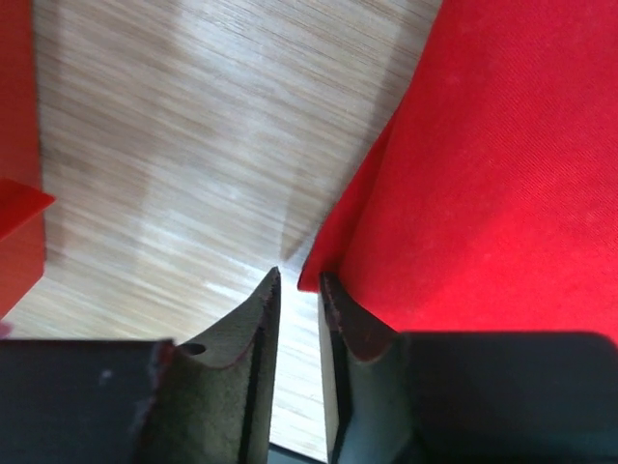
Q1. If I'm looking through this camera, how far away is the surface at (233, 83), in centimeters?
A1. 11.7 centimeters

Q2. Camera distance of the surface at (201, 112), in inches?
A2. 4.9 inches

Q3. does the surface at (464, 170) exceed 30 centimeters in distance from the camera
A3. Nope

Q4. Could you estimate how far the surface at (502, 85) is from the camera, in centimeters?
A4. 9.8 centimeters

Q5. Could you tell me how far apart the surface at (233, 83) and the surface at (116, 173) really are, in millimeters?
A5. 61 millimeters

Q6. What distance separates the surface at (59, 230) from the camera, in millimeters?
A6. 165 millimeters

